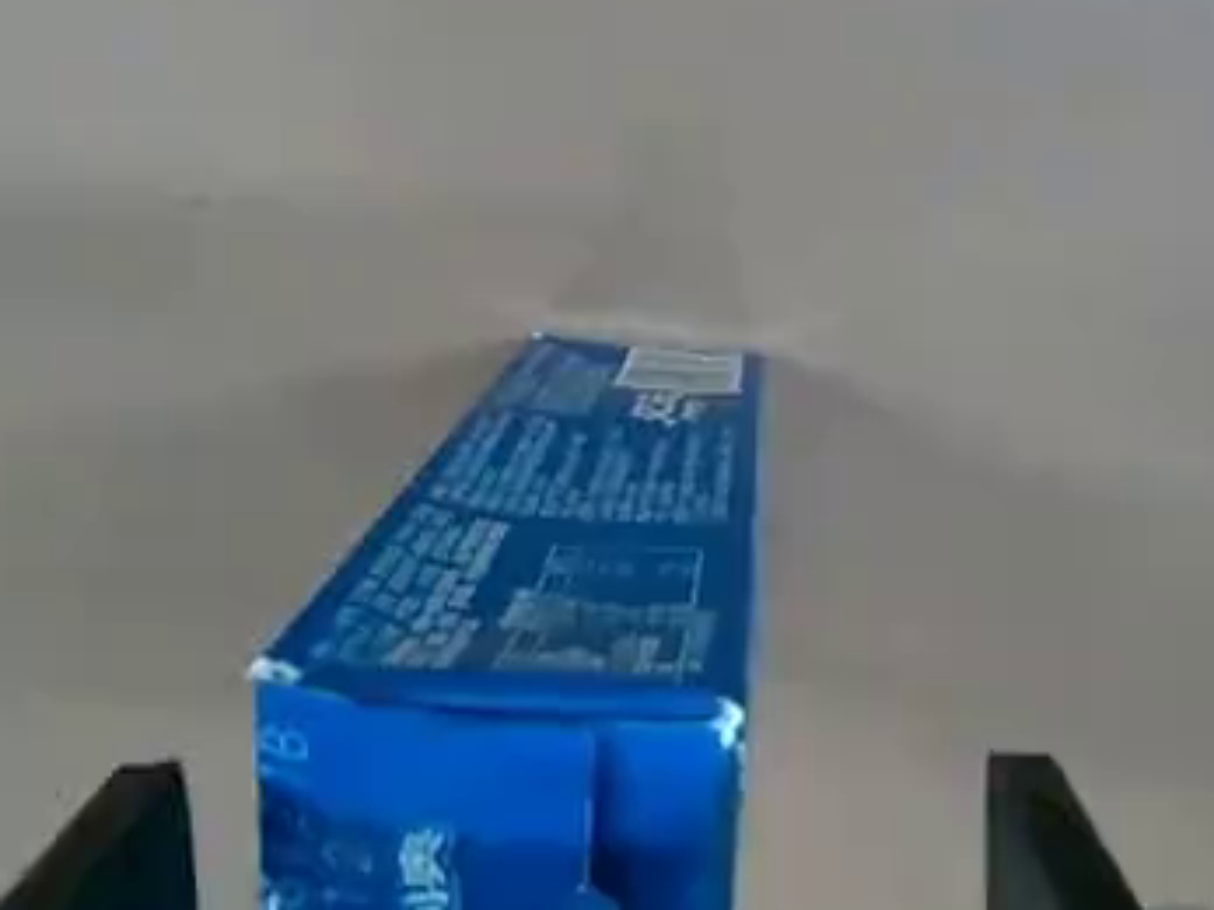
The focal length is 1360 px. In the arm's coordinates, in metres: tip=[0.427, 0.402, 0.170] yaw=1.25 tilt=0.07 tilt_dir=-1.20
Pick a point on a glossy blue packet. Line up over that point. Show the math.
Glossy blue packet: at (498, 880)
Going straight down, the gripper lands at: (602, 768)
Error right in the image ≈ -0.009 m
Error up in the image ≈ -0.004 m
Image right, in the arm's axes = (cos(yaw), sin(yaw)) = (cos(1.25), sin(1.25)) = (0.315, 0.949)
Image up, in the arm's axes = (-sin(yaw), cos(yaw)) = (-0.949, 0.315)
Move = error right × image right + error up × image up = -0.009 × (0.315, 0.949) + (-0.004) × (-0.949, 0.315) = (0.001, -0.010) m
Target = tip + move = (0.427, 0.402) + (0.001, -0.010) = (0.428, 0.392) m
Distance to move = √(0.001² + (-0.010)²) = 0.010 m
Lined up before moving (within 0.02 m)? 0.010 < 0.02, so yes
